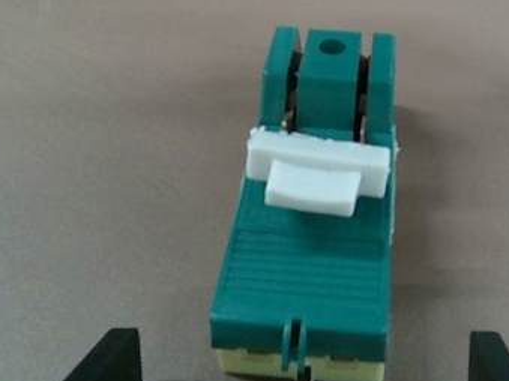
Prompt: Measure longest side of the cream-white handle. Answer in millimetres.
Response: I'd say 38 millimeters.

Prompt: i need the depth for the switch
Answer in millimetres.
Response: About 152 millimeters.

